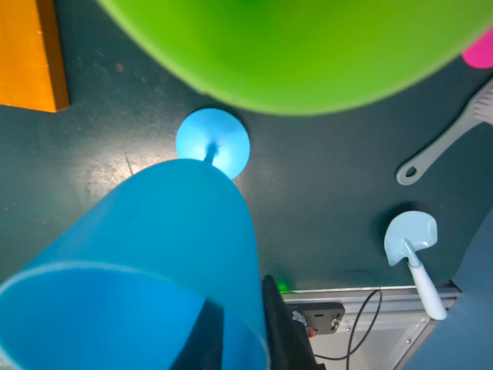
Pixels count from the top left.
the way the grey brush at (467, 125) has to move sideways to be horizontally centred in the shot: left.
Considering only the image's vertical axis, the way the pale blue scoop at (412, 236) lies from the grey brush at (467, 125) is down.
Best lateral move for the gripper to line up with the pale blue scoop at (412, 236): right.
